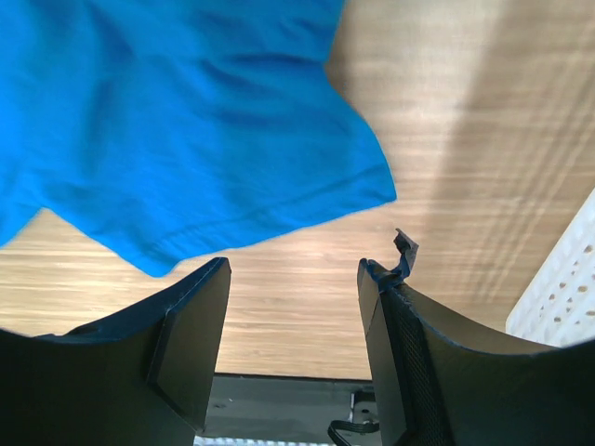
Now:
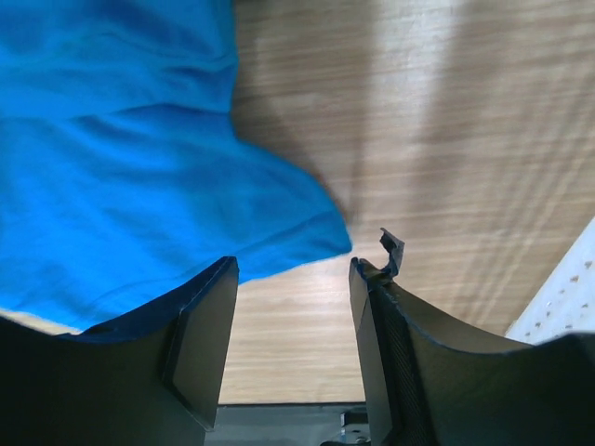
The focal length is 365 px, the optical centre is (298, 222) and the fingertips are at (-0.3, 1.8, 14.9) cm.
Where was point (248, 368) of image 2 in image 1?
[275, 331]
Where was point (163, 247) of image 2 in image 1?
[233, 190]
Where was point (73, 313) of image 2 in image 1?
[137, 248]
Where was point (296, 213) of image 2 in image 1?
[353, 165]
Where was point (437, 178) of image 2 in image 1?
[471, 143]
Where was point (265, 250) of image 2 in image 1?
[321, 198]
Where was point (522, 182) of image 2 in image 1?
[539, 152]
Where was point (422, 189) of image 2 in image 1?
[458, 152]
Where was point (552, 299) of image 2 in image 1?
[553, 275]
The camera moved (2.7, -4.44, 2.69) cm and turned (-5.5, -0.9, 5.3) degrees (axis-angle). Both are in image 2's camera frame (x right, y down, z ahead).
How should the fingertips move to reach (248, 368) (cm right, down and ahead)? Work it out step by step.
In image 1: (275, 331)
Lens distortion: small
With the camera's turn undone = (275, 331) rotated by (5.5, 0.9, -5.3) degrees = (290, 295)
Disparity in y = 295 - 368 = -73 px
Pixels from centre = 295 - 222 = 73 px
Depth = (focal length · move down - pixels from centre · move ahead) / disparity = (365 · (-4.44) - 73 · 2.69) / (-73) = (-1620.6 - 196.37) / (-73) = -1816.97 / (-73) = 24.9 cm
Right of the camera = (x - centre x) · depth / focal length = (248 - 298) · 24.9 / 365 = -3.4 cm
Down from the camera = (y - centre y) · depth / focal length = (368 - 222) · 24.9 / 365 = 10.0 cm
Offset = (right, down, depth) - fingertips = (-3.4, 10.0, 24.9) - (-0.3, 1.8, 14.9) = (-3.1, 8.2, 10.0) cm
Is that point where the fingertips would close? no
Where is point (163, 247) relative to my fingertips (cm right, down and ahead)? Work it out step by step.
In image 1: (233, 190)
Lens distortion: small
With the camera's turn undone = (233, 190) rotated by (5.5, 0.9, -5.3) degrees = (234, 160)
Disparity in y = 160 - 247 = -87 px
Pixels from centre = 160 - 222 = -62 px
Depth = (focal length · move down - pixels from centre · move ahead) / disparity = (365 · (-4.44) - (-62) · 2.69) / (-87) = (-1620.6 - (-166.78)) / (-87) = -1453.82 / (-87) = 16.7 cm
Right of the camera = (x - centre x) · depth / focal length = (163 - 298) · 16.7 / 365 = -6.2 cm
Down from the camera = (y - centre y) · depth / focal length = (247 - 222) · 16.7 / 365 = 1.1 cm
Offset = (right, down, depth) - fingertips = (-6.2, 1.1, 16.7) - (-0.3, 1.8, 14.9) = (-5.9, -0.7, 1.8) cm
Is that point where the fingertips would close? no
